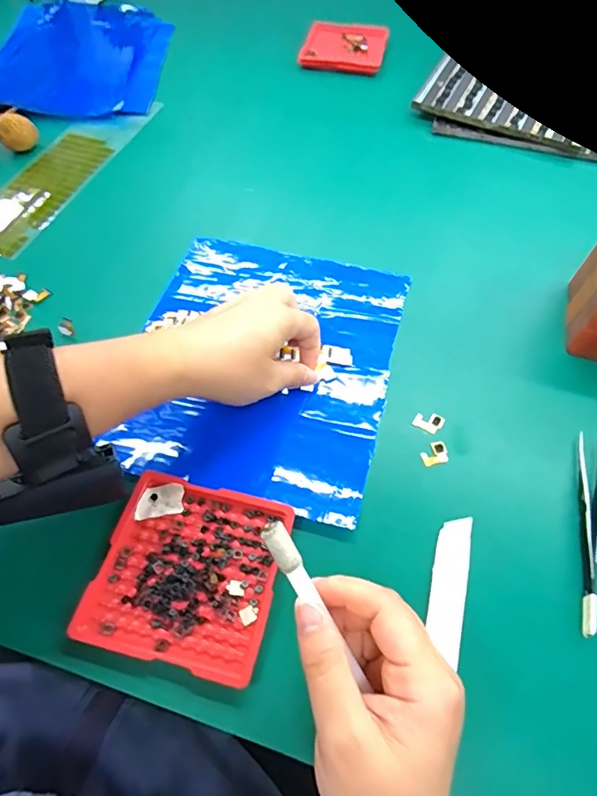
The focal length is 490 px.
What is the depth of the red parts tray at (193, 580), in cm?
28.3
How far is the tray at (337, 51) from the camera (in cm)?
62.5
